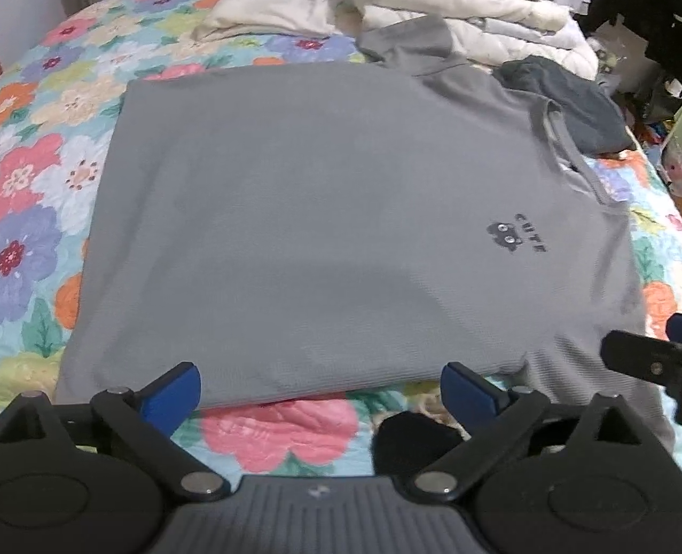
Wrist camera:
Depth estimate for the cream garment at 268,8, please. [centimeters] -> 64.5 centimetres
Based on this photo, what's the distance between the surface at 381,353 and the grey T-shirt at 311,222? [centimeters] -> 15.1 centimetres
Depth to the surface at 147,448, please. [centimeters] -> 6.7 centimetres
For the grey T-shirt at 311,222 and the surface at 75,71, which is farther from the camera? -> the surface at 75,71
Is the floral quilt at 7,222 further away from the camera than the surface at 653,346? -> yes
